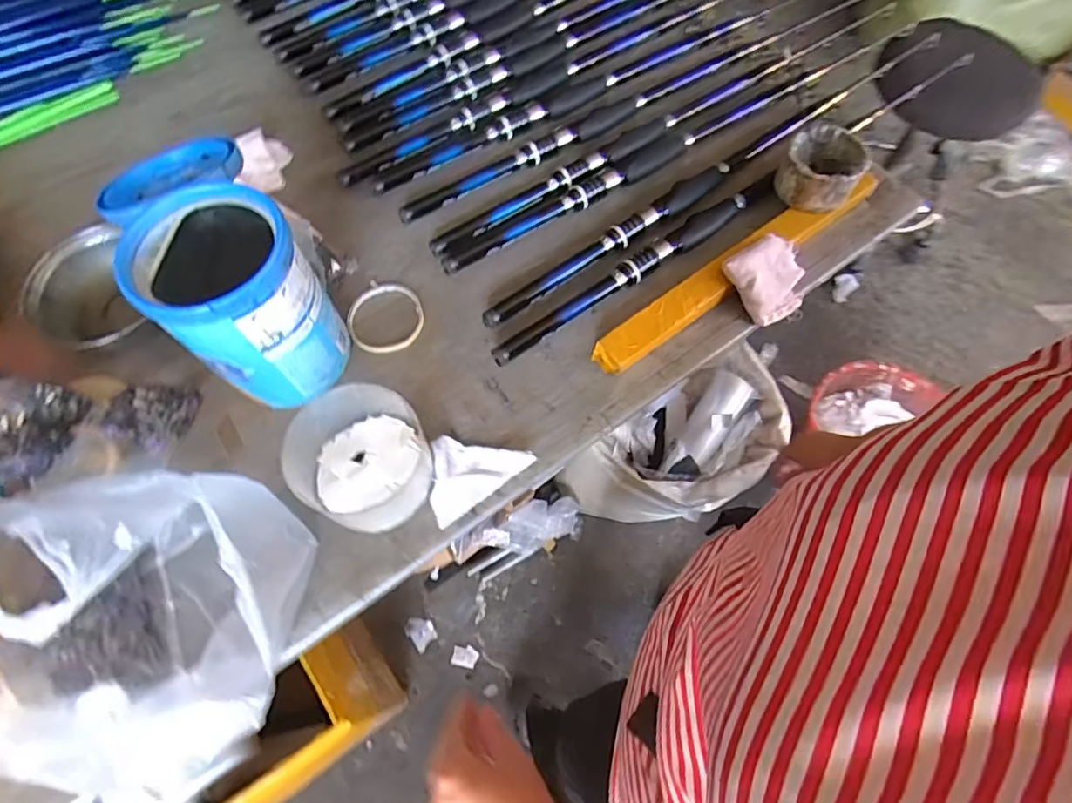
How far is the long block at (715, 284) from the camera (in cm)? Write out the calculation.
Opposite edges: (598, 365), (873, 173)
Physical size ≈ 35.9 cm
Size in the image = √((873 − 598)² + (365 − 173)²) = 335 px
Focal length ≈ 580 px
Distance = focal length × physical size / size in the image = 580 × 35.9 / 335 = 62.2 cm
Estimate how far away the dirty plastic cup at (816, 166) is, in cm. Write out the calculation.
Opposite edges: (845, 128), (792, 208)
Physical size ≈ 10.8 cm
Size in the image = √((845 − 792)² + (208 − 128)²) = 96 px
Distance = focal length × physical size / size in the image = 580 × 10.8 / 96 = 65.2 cm
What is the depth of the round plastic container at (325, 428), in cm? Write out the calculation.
Opposite edges: (280, 460), (432, 460)
Physical size ≈ 13.6 cm
Size in the image = 432 − 280 = 152 px
Distance = focal length × physical size / size in the image = 580 × 13.6 / 152 = 51.9 cm
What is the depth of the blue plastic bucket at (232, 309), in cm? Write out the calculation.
Opposite edges: (152, 201), (334, 385)
Physical size ≈ 23.6 cm
Size in the image = √((334 − 152)² + (385 − 201)²) = 259 px
Distance = focal length × physical size / size in the image = 580 × 23.6 / 259 = 52.8 cm
